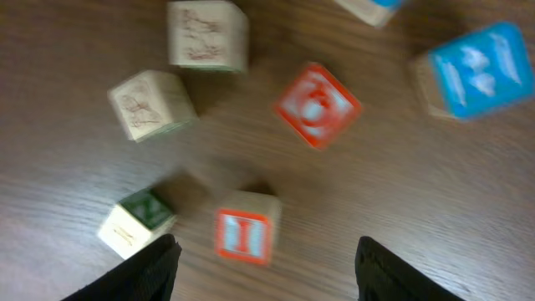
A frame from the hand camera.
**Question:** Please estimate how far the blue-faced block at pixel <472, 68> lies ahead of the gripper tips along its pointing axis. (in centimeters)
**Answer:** 4.6 centimeters

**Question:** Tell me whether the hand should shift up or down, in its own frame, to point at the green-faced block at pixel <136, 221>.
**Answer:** down

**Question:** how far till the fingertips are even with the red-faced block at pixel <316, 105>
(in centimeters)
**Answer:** 5.6 centimeters

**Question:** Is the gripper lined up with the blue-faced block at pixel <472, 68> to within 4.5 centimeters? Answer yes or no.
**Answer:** no

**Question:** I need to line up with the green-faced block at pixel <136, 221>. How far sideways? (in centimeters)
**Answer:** left 7.9 centimeters

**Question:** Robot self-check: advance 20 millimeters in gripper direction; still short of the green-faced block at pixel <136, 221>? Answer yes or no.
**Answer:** yes

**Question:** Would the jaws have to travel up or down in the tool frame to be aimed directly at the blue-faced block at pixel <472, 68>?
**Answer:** up

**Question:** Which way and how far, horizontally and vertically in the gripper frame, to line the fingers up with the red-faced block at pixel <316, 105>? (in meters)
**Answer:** right 0.024 meters / up 0.036 meters

